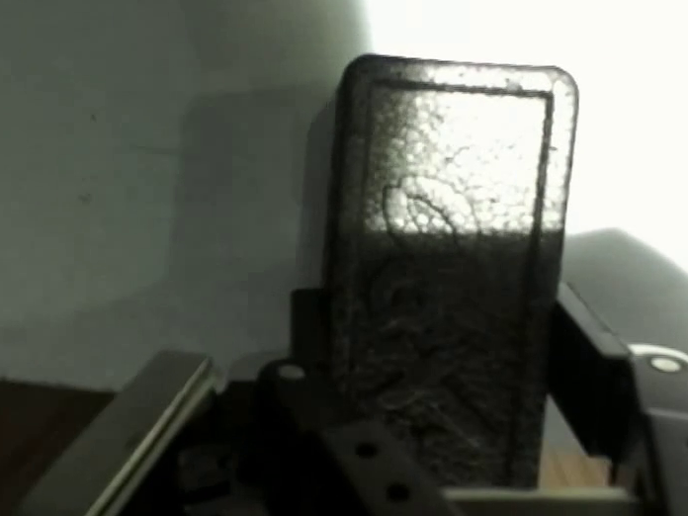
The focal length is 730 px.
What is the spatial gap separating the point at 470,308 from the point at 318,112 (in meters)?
0.070

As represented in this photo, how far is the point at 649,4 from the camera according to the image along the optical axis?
0.624 ft

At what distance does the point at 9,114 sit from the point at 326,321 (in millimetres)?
120

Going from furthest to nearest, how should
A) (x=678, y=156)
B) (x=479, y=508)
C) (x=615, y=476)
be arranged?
1. (x=678, y=156)
2. (x=615, y=476)
3. (x=479, y=508)

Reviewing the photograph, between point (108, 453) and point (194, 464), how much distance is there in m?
0.017

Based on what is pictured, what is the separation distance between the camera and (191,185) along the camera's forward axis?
8.03 inches

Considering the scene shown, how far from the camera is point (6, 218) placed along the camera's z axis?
0.682ft

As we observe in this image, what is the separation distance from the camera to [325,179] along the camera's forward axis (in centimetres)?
20.0

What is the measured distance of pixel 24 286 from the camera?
20.9cm

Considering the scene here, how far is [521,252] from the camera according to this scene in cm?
16.6

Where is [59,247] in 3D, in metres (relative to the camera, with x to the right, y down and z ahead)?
(-0.083, -0.003, 0.208)

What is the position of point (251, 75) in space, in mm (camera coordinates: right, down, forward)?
(-26, -50, 199)

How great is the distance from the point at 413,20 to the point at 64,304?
0.418 ft

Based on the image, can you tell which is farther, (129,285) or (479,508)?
(129,285)

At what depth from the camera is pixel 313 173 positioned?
0.659 ft

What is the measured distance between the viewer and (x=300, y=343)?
0.137 m

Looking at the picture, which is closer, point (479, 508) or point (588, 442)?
point (479, 508)

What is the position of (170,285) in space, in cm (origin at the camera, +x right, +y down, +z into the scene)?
(-5.0, 0.8, 20.8)

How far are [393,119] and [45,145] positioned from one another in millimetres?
103

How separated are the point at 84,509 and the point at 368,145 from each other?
0.106 meters

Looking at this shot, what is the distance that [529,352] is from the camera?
0.163 m

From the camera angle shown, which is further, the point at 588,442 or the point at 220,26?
the point at 220,26

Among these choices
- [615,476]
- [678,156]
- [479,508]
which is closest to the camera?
[479,508]
